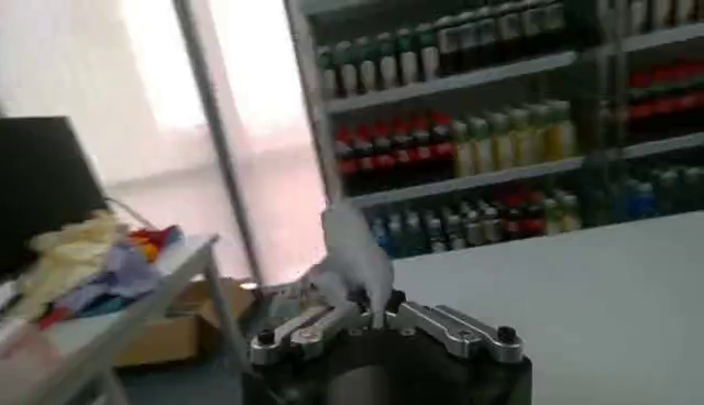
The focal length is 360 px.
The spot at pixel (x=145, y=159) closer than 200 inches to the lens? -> Yes.
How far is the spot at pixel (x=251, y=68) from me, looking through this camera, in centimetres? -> 187.3 centimetres.
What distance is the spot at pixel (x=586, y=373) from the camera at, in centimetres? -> 33.6 centimetres.
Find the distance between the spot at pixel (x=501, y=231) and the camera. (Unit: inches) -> 54.6 inches.
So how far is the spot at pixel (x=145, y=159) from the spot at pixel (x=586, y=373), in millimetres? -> 2253 millimetres.
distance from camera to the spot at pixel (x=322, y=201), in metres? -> 2.047 metres.
